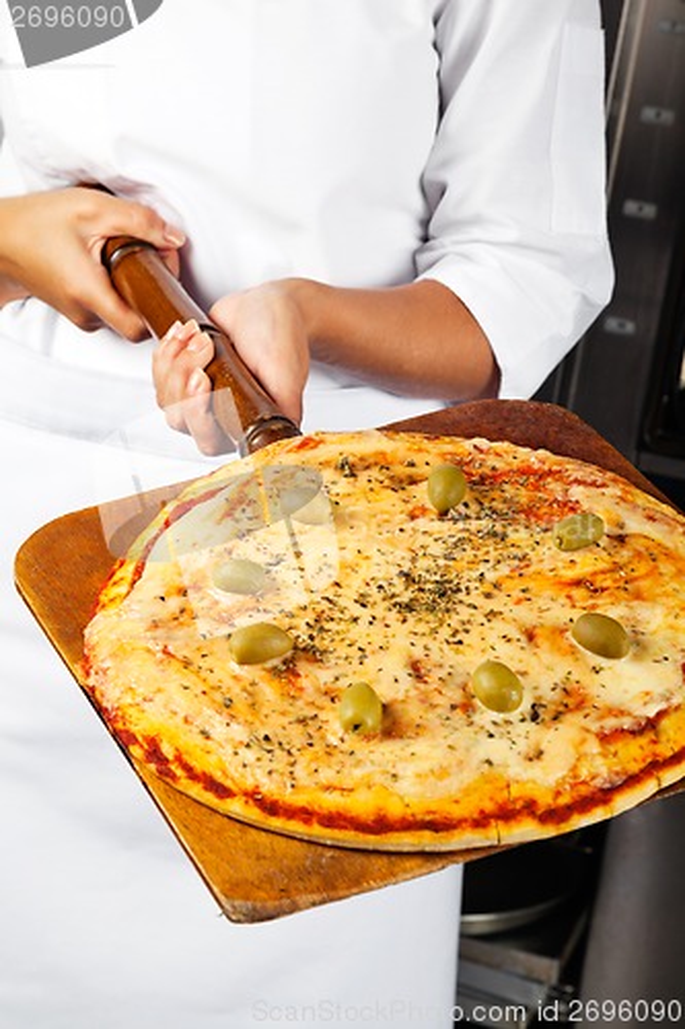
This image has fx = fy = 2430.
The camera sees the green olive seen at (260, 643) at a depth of 118 cm.
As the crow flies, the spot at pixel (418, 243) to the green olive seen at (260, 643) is 46 cm.
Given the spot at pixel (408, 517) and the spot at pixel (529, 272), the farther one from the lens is the spot at pixel (529, 272).
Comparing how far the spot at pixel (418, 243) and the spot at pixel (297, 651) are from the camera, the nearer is the spot at pixel (297, 651).
